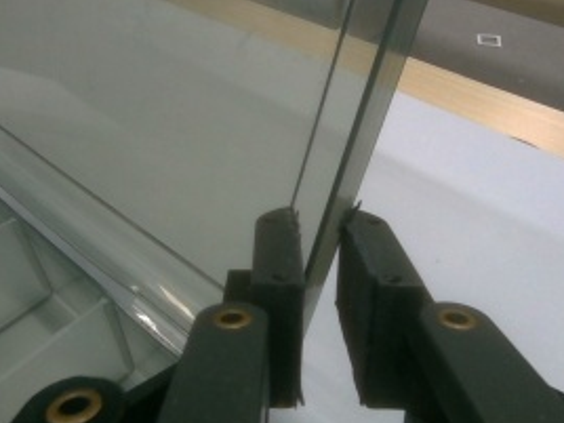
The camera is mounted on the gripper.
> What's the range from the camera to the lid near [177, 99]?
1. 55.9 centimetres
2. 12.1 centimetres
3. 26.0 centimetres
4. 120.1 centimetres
2. 12.1 centimetres
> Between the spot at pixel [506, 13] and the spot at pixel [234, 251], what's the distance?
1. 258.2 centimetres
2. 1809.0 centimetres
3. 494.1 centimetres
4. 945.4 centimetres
1. 258.2 centimetres
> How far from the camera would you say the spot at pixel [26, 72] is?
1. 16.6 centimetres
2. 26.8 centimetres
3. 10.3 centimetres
1. 16.6 centimetres
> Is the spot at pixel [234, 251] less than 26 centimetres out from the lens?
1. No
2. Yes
2. Yes
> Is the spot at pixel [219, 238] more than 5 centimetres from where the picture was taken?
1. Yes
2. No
1. Yes
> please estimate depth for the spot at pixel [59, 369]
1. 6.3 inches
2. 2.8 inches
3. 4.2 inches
3. 4.2 inches
